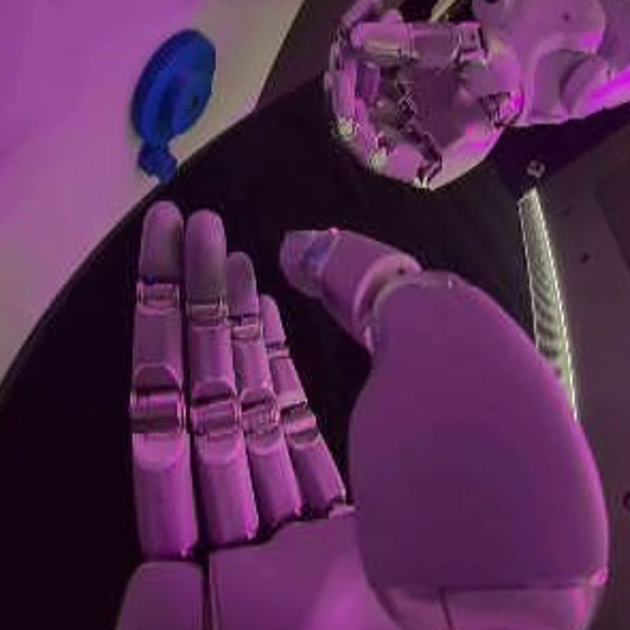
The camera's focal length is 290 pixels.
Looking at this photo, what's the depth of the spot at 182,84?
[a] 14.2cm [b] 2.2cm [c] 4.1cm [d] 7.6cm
a

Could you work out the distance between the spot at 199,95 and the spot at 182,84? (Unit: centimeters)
1.8cm

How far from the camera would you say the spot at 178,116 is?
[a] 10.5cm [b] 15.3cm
b

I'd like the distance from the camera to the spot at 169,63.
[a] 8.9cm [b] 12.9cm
b

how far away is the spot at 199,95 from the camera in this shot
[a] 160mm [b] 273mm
a

